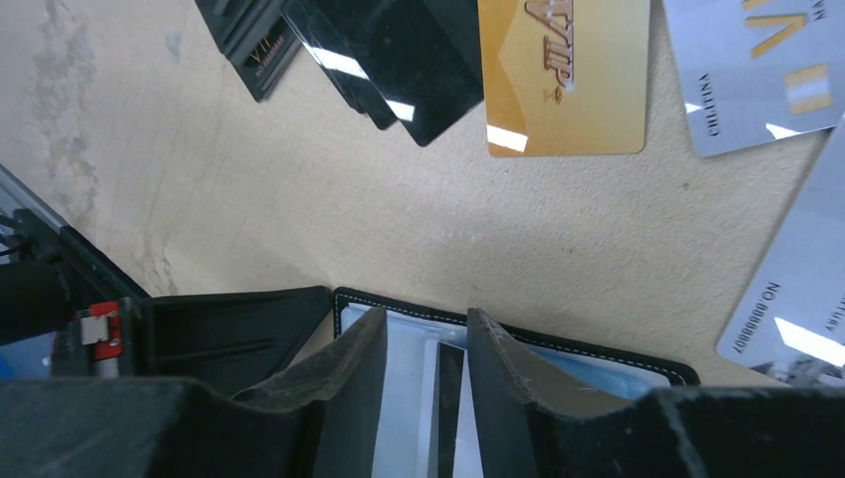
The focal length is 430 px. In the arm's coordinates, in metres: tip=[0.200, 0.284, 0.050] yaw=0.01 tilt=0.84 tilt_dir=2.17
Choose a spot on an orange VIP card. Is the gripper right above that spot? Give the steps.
Orange VIP card: pixel (564, 47)
Spot straight below the gripper: (473, 297)
Offset right in the image: about 0.036 m
Offset up in the image: about 0.091 m
Image right, in the arm's axes = (cos(yaw), sin(yaw)) = (cos(0.01), sin(0.01)) = (1.000, 0.010)
Image up, in the arm's axes = (-sin(yaw), cos(yaw)) = (-0.010, 1.000)
Move = offset right * image right + offset up * image up = 0.036 * (1.000, 0.010) + 0.091 * (-0.010, 1.000) = (0.035, 0.091) m
New position = tip + move = (0.200, 0.284) + (0.035, 0.091) = (0.235, 0.375) m
Distance to move = sqrt(0.035^2 + 0.091^2) = 0.097 m
Lined up (within 0.02 m)? 0.097 >= 0.02, so no
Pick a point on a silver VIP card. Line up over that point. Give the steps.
Silver VIP card: pixel (758, 47)
Spot straight below the gripper: (473, 297)
Offset right in the image: about 0.088 m
Offset up in the image: about 0.084 m
Image right, in the arm's axes = (cos(yaw), sin(yaw)) = (cos(0.01), sin(0.01)) = (1.000, 0.010)
Image up, in the arm's axes = (-sin(yaw), cos(yaw)) = (-0.010, 1.000)
Move = offset right * image right + offset up * image up = 0.088 * (1.000, 0.010) + 0.084 * (-0.010, 1.000) = (0.087, 0.085) m
New position = tip + move = (0.200, 0.284) + (0.087, 0.085) = (0.287, 0.369) m
Distance to move = sqrt(0.087^2 + 0.085^2) = 0.122 m
Lined up already (within 0.02 m)? 0.122 >= 0.02, so no
